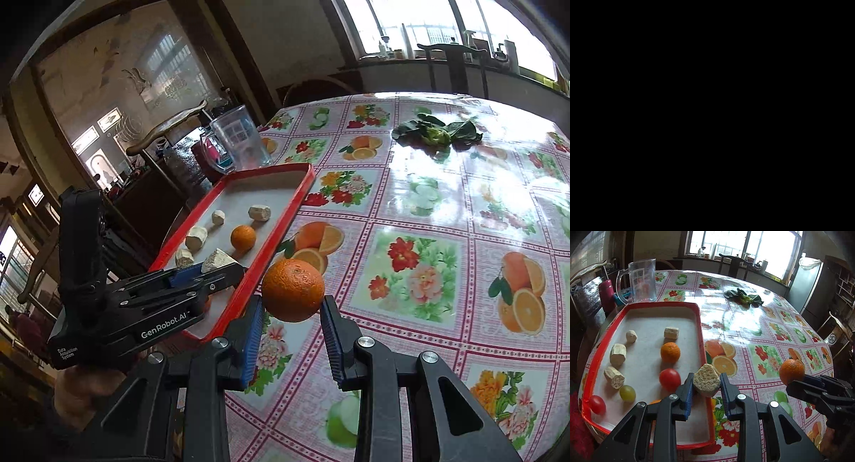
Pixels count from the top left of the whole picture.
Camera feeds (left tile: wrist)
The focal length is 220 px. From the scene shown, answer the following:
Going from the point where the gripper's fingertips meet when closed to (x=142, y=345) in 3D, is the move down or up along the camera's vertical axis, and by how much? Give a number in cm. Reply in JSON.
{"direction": "down", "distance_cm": 2.3}

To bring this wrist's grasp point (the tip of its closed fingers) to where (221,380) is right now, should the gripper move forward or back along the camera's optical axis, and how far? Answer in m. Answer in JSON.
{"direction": "back", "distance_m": 0.065}

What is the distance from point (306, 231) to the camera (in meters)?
0.28

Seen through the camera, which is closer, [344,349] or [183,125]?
[344,349]

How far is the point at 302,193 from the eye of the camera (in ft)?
1.00

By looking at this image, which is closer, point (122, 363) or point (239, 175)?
point (122, 363)

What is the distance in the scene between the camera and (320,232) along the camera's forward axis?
0.871 feet

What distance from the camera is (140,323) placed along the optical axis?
3.82 inches

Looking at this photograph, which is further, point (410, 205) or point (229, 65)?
point (229, 65)

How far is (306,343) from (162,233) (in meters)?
1.31

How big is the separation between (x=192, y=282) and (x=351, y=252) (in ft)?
0.53

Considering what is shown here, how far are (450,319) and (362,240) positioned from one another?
0.13m

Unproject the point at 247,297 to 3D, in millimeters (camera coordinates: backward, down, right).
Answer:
(-224, 56, -45)

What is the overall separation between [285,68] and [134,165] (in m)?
1.41

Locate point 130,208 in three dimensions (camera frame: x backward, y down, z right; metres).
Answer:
(-1.004, -0.209, -0.919)

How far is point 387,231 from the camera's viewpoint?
0.753ft

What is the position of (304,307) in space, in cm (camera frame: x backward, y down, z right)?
(-10.8, 3.2, 0.7)

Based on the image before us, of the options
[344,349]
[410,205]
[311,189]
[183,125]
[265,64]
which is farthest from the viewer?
[265,64]

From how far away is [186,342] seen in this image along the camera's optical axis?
21.5 centimetres

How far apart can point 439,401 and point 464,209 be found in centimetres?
24.7

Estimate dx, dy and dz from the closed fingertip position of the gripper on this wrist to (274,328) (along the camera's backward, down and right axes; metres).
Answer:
(-0.072, 0.045, -0.017)

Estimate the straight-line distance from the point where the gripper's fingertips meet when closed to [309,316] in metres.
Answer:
0.02

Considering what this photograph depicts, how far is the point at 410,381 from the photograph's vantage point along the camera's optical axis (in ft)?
0.21

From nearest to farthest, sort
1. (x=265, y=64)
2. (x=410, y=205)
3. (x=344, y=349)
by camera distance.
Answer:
(x=344, y=349) → (x=410, y=205) → (x=265, y=64)

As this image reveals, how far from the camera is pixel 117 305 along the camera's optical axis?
0.357 ft

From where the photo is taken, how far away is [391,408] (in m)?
0.04

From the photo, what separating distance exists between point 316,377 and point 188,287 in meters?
0.12
